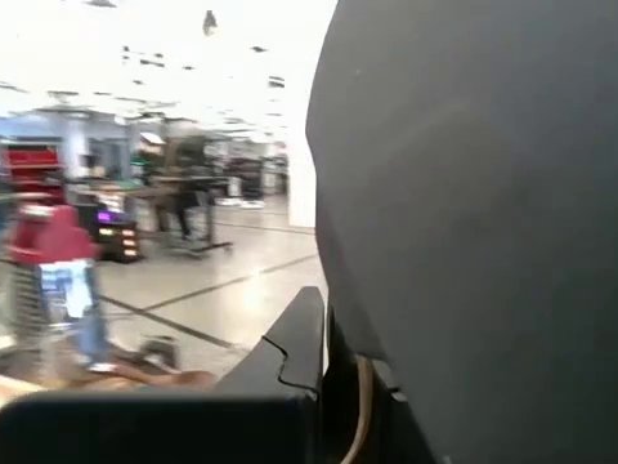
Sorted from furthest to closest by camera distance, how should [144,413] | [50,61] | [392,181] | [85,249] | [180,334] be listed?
[50,61] > [180,334] > [85,249] > [392,181] > [144,413]

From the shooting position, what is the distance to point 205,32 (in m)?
4.845

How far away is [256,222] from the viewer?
228.48 inches

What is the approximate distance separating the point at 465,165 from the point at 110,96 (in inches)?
211.35

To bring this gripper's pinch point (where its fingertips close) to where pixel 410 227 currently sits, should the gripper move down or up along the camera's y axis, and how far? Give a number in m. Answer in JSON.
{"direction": "up", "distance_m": 0.019}

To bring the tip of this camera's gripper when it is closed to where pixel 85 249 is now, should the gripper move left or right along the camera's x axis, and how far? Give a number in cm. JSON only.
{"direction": "left", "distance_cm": 30.5}

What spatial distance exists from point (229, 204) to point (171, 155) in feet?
3.157

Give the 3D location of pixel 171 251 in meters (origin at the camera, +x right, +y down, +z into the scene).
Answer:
(-1.725, 0.250, 5.159)

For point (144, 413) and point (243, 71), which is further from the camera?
point (243, 71)

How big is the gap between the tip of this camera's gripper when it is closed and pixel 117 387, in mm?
490

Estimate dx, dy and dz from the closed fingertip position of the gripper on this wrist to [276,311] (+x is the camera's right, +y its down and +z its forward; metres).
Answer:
(-0.270, 0.611, 3.215)

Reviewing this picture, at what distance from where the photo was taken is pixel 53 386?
1.686 ft

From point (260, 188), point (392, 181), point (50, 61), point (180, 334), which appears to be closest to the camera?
point (392, 181)

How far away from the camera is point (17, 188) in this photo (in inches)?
173.59

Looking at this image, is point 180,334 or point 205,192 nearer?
point 180,334

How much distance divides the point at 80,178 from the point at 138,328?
260.9 centimetres

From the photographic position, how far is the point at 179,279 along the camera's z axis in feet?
13.570

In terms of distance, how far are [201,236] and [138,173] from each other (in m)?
1.077

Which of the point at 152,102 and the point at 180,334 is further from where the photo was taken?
the point at 152,102

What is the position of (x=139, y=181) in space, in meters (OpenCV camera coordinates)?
(-2.054, -0.616, 4.953)

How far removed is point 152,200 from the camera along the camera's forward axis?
16.509 feet

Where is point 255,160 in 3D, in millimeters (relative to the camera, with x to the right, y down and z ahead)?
(-685, -906, 5290)

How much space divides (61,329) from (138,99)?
4.853 metres

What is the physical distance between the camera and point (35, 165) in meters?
4.505

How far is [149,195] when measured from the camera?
5.002 m

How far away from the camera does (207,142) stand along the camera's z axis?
5046mm

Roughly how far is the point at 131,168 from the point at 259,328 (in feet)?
9.748
